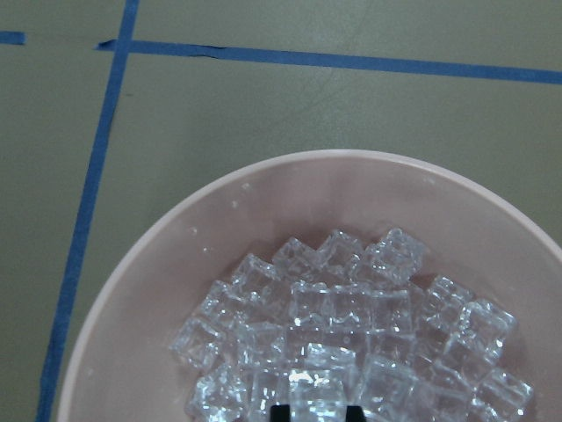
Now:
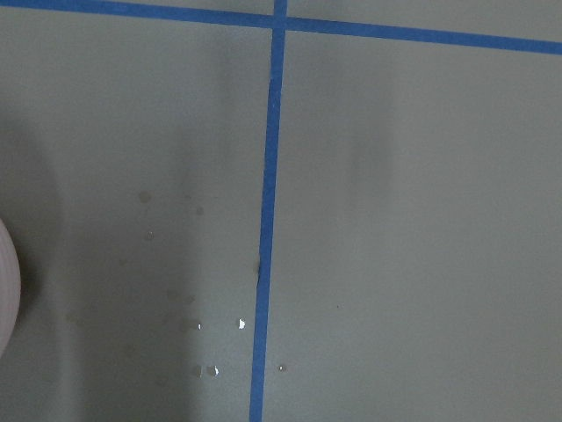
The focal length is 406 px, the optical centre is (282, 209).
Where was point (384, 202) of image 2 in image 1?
out of view
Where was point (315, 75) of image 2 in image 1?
out of view
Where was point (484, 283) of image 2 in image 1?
out of view
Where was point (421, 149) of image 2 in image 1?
out of view
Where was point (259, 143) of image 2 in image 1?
out of view
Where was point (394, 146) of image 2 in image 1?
out of view
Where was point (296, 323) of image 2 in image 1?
out of view
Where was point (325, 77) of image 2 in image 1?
out of view
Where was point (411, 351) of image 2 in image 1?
out of view
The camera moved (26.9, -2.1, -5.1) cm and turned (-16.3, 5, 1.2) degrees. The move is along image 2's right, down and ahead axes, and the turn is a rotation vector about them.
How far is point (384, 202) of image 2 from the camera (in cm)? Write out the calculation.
Same point in image 1: out of view, so can't triangulate
Estimated depth ≈ 32.8 cm
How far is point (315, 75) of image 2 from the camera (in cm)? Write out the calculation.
Same point in image 1: out of view, so can't triangulate
Estimated depth ≈ 32.1 cm
